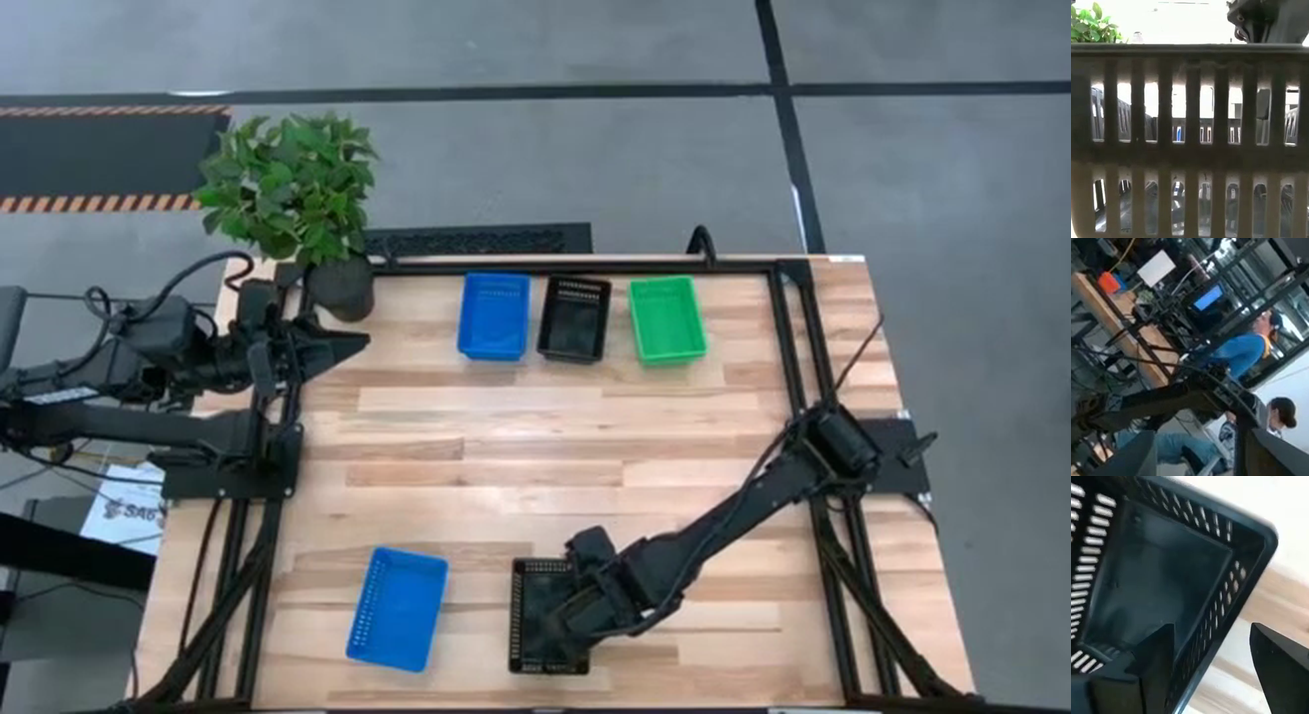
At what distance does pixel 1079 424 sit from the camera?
0.770 meters

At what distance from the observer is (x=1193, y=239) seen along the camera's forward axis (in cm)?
394.0

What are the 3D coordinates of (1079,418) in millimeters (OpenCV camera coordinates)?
(-230, 129, 776)

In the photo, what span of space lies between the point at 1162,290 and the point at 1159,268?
0.589ft

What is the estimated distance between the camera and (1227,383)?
0.607 metres

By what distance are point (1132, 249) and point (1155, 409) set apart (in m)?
3.482

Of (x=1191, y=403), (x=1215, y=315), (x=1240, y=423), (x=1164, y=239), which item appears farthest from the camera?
(x=1164, y=239)

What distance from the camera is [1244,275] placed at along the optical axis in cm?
409.5

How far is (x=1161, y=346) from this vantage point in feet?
7.341

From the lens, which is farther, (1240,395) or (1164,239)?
(1164,239)

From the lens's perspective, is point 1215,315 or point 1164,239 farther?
point 1164,239

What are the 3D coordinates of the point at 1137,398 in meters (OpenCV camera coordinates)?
(-0.102, 0.081, 0.725)

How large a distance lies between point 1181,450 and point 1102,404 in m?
1.856

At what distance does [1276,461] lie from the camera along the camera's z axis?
0.272ft

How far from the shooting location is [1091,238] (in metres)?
4.068

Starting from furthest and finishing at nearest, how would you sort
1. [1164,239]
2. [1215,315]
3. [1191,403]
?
[1164,239] → [1215,315] → [1191,403]

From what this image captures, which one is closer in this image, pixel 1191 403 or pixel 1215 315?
pixel 1191 403

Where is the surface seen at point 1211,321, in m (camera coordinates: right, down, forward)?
(0.166, -0.280, 3.070)

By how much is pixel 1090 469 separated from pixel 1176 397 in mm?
275

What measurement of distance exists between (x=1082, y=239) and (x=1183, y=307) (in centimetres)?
185.1

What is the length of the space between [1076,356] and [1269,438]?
2807 millimetres

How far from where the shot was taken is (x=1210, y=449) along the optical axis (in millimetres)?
2525

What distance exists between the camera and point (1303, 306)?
14.168ft
